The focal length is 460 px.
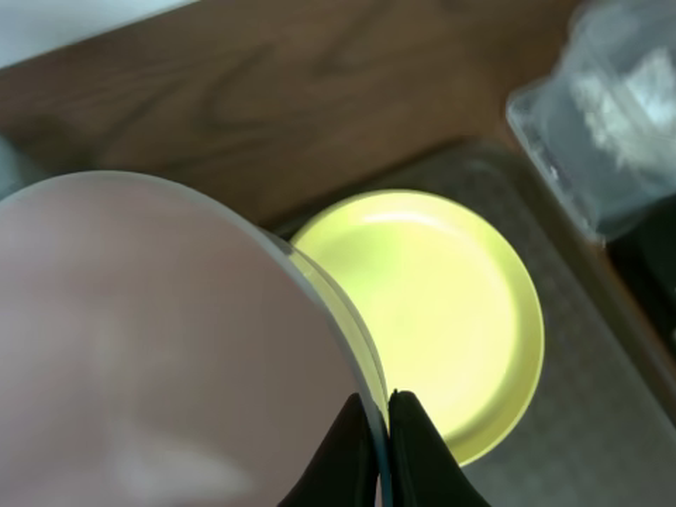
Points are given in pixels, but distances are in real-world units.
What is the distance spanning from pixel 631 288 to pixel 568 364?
0.076m

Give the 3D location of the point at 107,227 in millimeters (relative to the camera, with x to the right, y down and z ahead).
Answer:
(-59, -7, 122)

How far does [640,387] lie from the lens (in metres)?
0.310

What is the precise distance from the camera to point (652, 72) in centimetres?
34.8

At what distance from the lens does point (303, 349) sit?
0.401 feet

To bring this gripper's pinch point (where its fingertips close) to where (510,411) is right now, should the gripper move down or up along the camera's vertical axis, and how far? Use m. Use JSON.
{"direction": "down", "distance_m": 0.069}

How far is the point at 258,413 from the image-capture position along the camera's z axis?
0.126 m

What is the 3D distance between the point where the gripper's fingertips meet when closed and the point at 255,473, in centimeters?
4.8

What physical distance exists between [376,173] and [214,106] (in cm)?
13.5

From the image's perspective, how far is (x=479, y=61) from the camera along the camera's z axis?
384 mm

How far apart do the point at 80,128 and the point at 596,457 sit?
434 millimetres

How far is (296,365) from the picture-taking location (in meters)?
0.123

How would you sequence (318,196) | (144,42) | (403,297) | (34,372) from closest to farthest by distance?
(34,372)
(403,297)
(318,196)
(144,42)

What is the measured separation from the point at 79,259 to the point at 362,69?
306 millimetres

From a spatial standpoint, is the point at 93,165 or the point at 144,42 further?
the point at 144,42

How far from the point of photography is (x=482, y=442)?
281mm

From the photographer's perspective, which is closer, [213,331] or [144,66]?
[213,331]

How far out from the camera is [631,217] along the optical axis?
324mm

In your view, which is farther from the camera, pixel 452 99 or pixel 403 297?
pixel 452 99

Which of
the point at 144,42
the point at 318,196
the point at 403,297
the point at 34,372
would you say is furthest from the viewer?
the point at 144,42

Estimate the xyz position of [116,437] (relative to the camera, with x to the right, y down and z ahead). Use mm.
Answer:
(-62, 51, 132)

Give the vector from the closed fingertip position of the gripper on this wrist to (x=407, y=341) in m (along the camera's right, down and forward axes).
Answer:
(0.041, 0.026, 0.212)

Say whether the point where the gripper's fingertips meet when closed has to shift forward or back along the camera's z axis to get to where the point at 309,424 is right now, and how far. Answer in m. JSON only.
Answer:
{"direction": "forward", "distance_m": 0.026}

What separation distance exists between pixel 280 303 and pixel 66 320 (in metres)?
0.059

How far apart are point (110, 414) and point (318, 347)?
0.063 m

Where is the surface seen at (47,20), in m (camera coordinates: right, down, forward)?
(-0.209, -0.169, 0.346)

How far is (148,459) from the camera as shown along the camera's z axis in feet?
0.431
